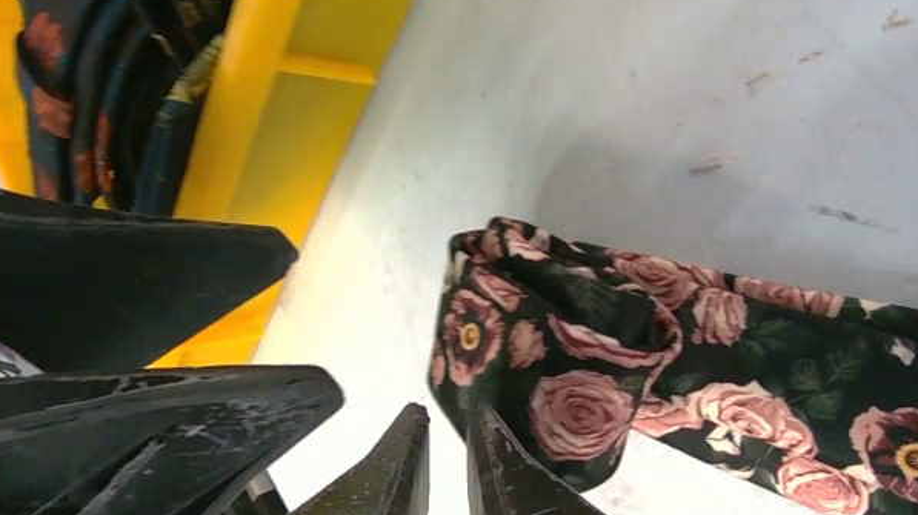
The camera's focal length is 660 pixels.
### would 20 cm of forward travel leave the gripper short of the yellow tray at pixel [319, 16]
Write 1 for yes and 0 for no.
0

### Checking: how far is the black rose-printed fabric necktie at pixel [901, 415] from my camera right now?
approximately 12.7 cm

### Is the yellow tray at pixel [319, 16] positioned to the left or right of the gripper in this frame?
left

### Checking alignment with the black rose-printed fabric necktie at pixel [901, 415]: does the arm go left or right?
right

